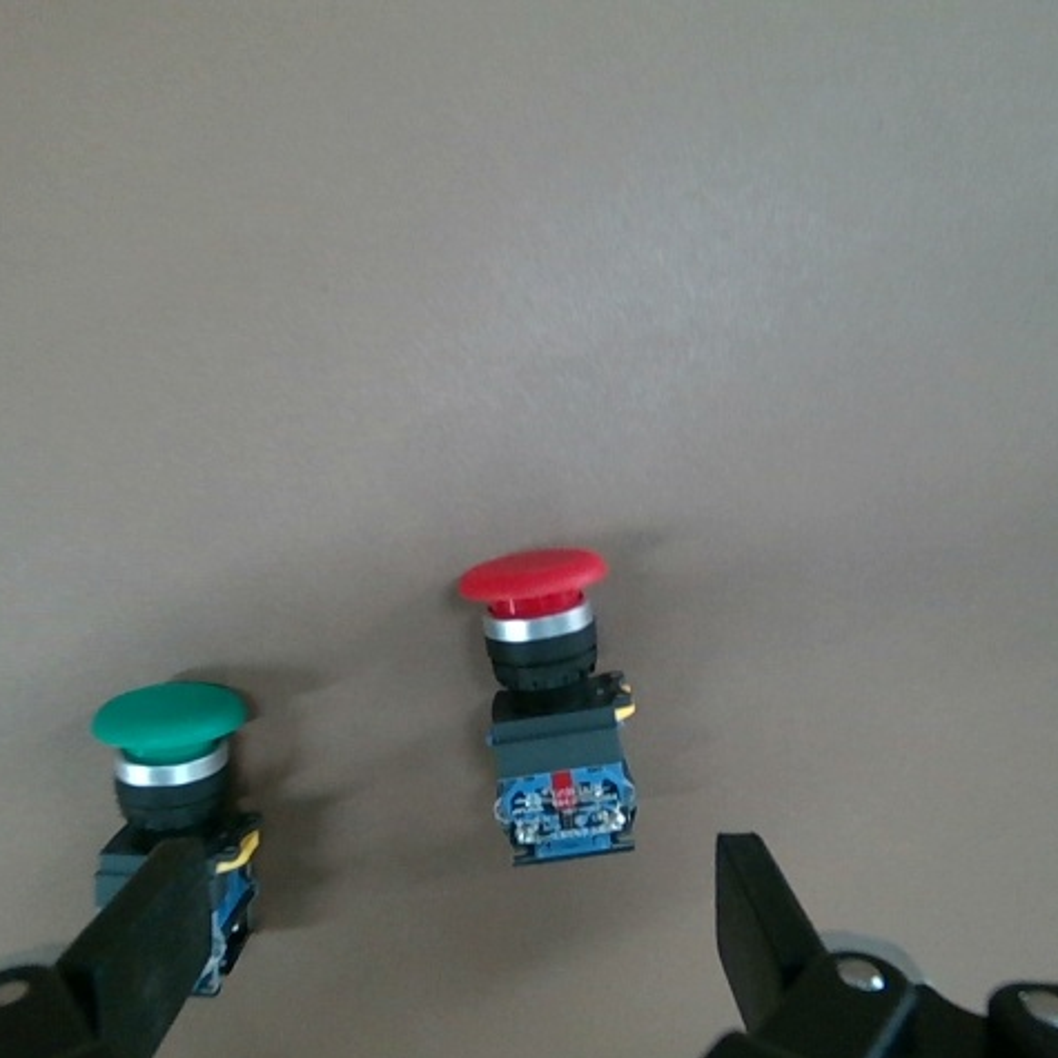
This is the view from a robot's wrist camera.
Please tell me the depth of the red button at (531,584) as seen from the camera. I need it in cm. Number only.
22.1

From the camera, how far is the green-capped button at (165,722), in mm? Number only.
230

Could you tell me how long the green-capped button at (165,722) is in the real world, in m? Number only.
0.038

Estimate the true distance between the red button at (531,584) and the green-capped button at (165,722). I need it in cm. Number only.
10.5

